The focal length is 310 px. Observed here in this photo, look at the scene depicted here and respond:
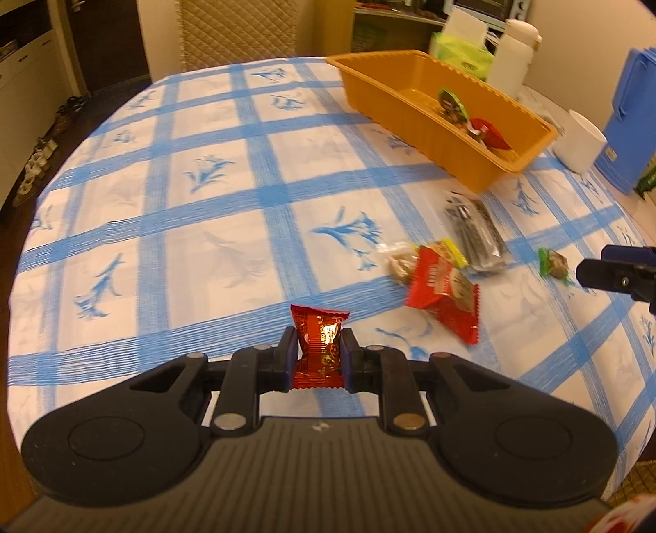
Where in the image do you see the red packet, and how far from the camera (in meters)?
(445, 295), 0.186 meters

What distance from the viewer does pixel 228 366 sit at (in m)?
0.088

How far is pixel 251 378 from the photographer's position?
79 millimetres

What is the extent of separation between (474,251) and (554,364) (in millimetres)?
128

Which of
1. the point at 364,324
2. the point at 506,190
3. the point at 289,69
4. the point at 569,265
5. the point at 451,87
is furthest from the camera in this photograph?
the point at 289,69

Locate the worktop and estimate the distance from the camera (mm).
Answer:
(205, 230), 251 mm

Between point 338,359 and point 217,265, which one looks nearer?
point 338,359

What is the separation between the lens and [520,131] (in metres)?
0.350

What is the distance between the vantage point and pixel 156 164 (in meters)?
0.300

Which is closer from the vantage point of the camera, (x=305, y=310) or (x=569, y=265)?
(x=305, y=310)

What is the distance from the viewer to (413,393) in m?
0.071

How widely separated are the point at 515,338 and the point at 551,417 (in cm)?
19.3

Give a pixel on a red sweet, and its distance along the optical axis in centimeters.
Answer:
[318, 349], 14.8 centimeters

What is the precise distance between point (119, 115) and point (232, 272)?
378 mm

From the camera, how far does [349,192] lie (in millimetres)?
286

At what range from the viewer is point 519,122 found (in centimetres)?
34.5

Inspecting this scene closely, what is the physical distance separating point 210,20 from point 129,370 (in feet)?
3.710

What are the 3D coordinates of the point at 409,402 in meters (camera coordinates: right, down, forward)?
(0.022, 0.035, 0.067)

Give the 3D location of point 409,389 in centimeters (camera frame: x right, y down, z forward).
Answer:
(2.4, 3.4, 7.3)

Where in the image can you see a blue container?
(632, 123)

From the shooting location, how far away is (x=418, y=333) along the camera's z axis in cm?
21.0
